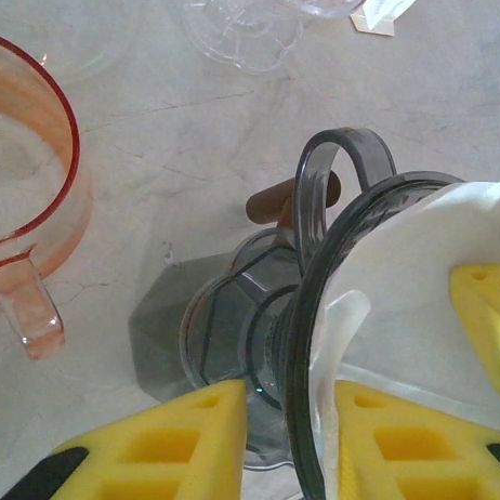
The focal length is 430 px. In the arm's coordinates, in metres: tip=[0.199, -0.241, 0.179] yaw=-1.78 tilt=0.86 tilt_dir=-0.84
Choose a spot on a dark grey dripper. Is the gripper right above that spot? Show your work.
Dark grey dripper: pixel (314, 294)
Spot straight below the gripper: (286, 402)
Error right in the image ≈ 0.003 m
Error up in the image ≈ 0.023 m
Image right, in the arm's axes = (cos(yaw), sin(yaw)) = (cos(-1.78), sin(-1.78)) = (-0.208, -0.978)
Image up, in the arm's axes = (-sin(yaw), cos(yaw)) = (0.978, -0.208)
Move = error right × image right + error up × image up = 0.003 × (-0.208, -0.978) + 0.023 × (0.978, -0.208) = (0.022, -0.008) m
Goal = tip + move = (0.199, -0.241) + (0.022, -0.008) = (0.221, -0.249) m
Distance to move = √(0.022² + (-0.008)²) = 0.023 m
Lined up (within 0.02 m)? 0.023 ≥ 0.02, so no
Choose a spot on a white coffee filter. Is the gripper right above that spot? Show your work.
White coffee filter: pixel (451, 251)
Spot straight below the gripper: (286, 402)
Error right in the image ≈ 0.061 m
Error up in the image ≈ 0.039 m
Image right, in the arm's axes = (cos(yaw), sin(yaw)) = (cos(-1.78), sin(-1.78)) = (-0.208, -0.978)
Image up, in the arm's axes = (-sin(yaw), cos(yaw)) = (0.978, -0.208)
Move = error right × image right + error up × image up = 0.061 × (-0.208, -0.978) + 0.039 × (0.978, -0.208) = (0.025, -0.068) m
Goal = tip + move = (0.199, -0.241) + (0.025, -0.068) = (0.224, -0.309) m
Distance to move = √(0.025² + (-0.068)²) = 0.072 m
Lined up (within 0.02 m)? 0.072 ≥ 0.02, so no
